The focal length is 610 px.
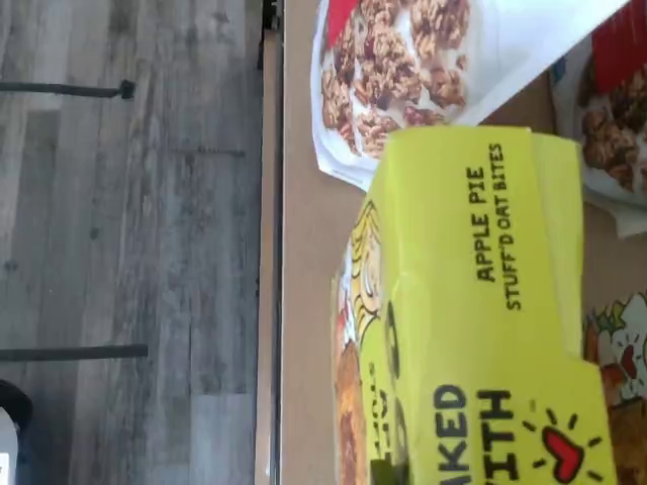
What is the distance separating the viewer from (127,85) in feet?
3.614

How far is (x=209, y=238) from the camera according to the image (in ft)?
3.399

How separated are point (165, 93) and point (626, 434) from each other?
102.9 cm

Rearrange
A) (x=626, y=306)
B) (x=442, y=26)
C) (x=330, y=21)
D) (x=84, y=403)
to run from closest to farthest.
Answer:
1. (x=442, y=26)
2. (x=626, y=306)
3. (x=330, y=21)
4. (x=84, y=403)

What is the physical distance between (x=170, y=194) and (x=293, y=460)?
2.789ft

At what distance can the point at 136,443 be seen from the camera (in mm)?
926

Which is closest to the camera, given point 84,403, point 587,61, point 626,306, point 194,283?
point 626,306

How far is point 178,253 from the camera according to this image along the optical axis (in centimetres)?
102.1

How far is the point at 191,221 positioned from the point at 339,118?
31.77 inches

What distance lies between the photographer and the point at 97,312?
3.199 ft

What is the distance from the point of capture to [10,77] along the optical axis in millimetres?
1077

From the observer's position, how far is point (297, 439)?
0.267m

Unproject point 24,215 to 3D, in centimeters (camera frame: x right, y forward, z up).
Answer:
(-50.3, 100.6, 6.2)

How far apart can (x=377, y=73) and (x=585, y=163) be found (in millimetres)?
132

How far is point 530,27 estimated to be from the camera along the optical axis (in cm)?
17.1

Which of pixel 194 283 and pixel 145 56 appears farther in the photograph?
pixel 145 56

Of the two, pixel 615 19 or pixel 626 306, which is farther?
pixel 615 19

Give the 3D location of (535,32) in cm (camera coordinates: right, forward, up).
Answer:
(5.6, 17.0, 6.1)

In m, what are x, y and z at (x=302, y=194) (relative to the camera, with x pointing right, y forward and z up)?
(-0.015, 0.303, 0.029)

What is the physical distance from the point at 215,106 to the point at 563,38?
39.80 inches

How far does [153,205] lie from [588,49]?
0.850 m

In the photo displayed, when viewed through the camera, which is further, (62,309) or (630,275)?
(62,309)

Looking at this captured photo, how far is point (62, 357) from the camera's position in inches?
37.34
